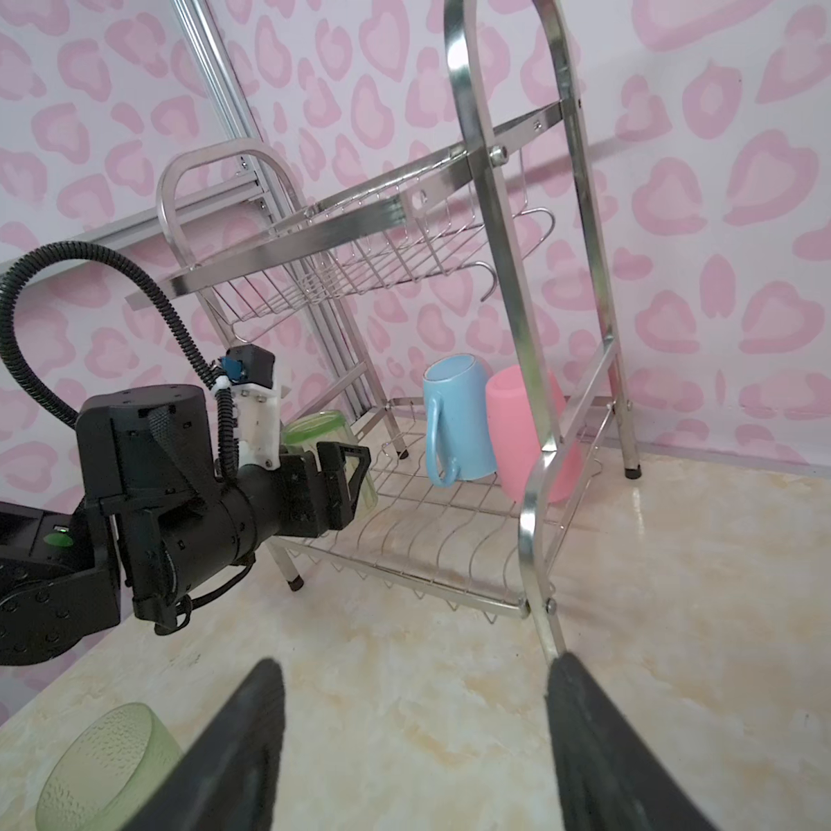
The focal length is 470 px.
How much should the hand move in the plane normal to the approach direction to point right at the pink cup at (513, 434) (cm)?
right 9.3 cm and down 10.5 cm

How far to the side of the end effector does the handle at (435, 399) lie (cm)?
right 2.9 cm

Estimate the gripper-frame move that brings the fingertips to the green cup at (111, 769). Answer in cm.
left 21.7 cm, down 28.2 cm and forward 13.7 cm

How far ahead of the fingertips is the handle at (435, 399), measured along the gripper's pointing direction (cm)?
35.3 cm

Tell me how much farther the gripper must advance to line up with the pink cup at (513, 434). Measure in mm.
290 mm

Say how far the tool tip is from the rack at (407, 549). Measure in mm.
430 mm

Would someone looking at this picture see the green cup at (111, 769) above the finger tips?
no

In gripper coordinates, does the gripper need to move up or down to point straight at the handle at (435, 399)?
down

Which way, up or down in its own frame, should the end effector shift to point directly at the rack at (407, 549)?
down

